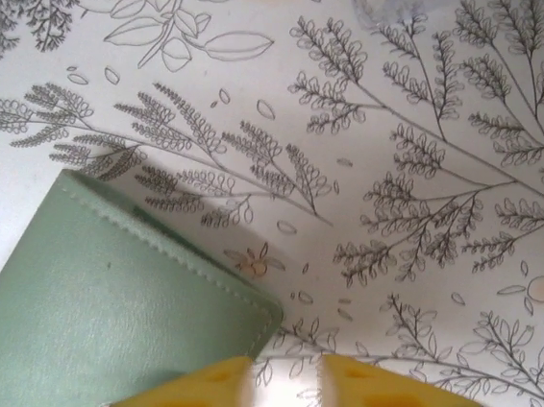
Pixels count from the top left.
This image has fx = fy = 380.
Prompt: Is the gripper more to the left than the card holder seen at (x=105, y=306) is? (yes/no)
Response: No

Prompt: For this image, determine the depth of the card holder.
Response: Approximately 9.8 centimetres

